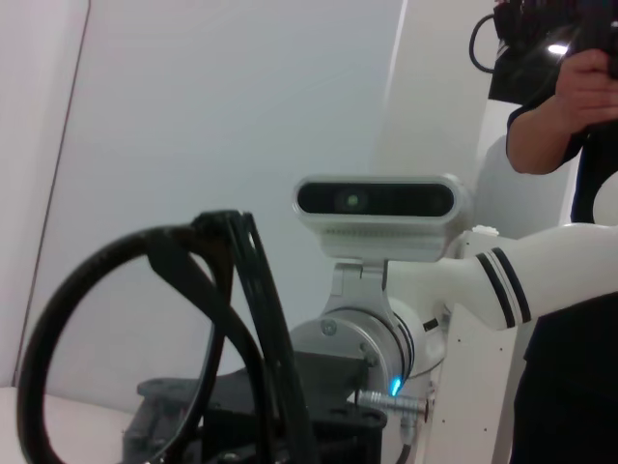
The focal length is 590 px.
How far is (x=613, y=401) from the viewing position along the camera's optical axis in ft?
2.69

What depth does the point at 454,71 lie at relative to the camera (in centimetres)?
183.3

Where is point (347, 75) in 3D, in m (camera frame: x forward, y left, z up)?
(0.724, -0.055, 0.195)

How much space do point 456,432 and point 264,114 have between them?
53.76 inches

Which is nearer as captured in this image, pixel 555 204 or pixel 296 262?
pixel 296 262

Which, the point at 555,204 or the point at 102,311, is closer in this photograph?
the point at 102,311

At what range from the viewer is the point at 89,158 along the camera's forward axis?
0.73 metres

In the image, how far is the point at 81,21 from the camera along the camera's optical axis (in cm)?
72.5

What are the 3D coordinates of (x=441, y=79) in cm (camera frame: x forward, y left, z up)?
(183.2, -43.1, 48.0)

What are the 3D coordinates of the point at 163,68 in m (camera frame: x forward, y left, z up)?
(0.730, 0.171, 0.205)

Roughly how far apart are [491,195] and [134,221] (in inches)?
112.34

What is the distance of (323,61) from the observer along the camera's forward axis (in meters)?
0.72

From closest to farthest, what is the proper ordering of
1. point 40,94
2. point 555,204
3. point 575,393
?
1. point 40,94
2. point 575,393
3. point 555,204

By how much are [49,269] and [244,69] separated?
1.130 feet

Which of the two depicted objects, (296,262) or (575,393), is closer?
(296,262)

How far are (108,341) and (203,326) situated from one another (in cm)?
11.9

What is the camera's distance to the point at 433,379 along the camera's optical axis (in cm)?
182.5

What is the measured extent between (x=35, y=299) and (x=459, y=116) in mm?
1448

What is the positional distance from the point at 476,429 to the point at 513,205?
176.2 cm

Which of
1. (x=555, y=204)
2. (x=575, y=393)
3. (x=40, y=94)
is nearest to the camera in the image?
(x=40, y=94)

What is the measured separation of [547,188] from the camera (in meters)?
3.17

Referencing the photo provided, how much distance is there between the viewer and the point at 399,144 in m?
1.82

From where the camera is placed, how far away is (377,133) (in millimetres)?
728
